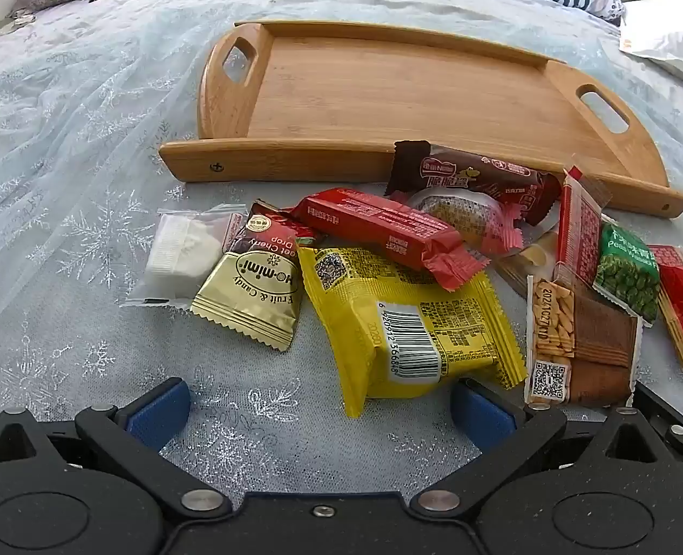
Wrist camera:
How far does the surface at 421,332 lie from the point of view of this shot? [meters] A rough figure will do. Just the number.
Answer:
0.14
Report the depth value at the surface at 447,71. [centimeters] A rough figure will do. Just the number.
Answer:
32
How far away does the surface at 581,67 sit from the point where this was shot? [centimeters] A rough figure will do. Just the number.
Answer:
40
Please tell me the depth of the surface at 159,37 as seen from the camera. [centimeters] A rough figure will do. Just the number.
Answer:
36
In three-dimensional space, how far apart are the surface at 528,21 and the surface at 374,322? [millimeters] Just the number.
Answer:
824
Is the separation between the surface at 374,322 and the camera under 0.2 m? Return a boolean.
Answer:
True
